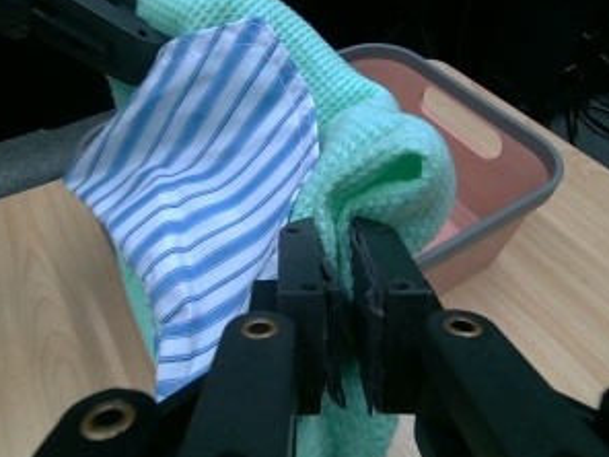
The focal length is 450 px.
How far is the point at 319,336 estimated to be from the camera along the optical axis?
76 millimetres

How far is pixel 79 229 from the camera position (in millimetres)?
345

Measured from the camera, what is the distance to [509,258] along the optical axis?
0.341m

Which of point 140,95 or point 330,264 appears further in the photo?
point 140,95

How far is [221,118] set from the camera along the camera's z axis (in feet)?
0.487

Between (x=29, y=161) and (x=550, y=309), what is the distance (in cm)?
160.3

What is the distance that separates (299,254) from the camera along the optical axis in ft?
0.289

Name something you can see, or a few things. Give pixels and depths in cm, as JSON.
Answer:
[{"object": "bin", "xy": [488, 151], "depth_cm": 34.3}, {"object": "striped cloth", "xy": [202, 194], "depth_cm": 14.3}, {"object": "green cloth", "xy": [377, 163], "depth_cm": 10.0}]

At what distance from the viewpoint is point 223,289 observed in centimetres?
11.7

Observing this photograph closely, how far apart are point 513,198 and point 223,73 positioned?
0.253m

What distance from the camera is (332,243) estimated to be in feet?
0.335

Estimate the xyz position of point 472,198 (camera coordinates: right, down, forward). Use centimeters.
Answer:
(13.3, -2.4, 35.6)

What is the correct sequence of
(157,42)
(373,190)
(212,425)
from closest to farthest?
(212,425)
(373,190)
(157,42)

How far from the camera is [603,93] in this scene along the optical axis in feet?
5.510

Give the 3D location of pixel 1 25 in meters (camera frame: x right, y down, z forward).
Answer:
(-0.091, -0.061, 0.131)

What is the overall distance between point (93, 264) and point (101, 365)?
0.265ft

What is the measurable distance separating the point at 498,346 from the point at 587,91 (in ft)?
6.169

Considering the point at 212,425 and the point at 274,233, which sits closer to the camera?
the point at 212,425
